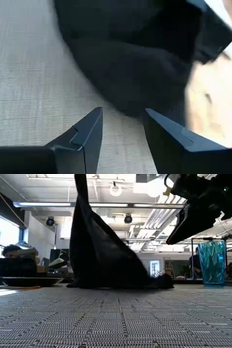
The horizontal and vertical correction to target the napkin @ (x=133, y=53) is 0.024 meters right and 0.022 meters up.
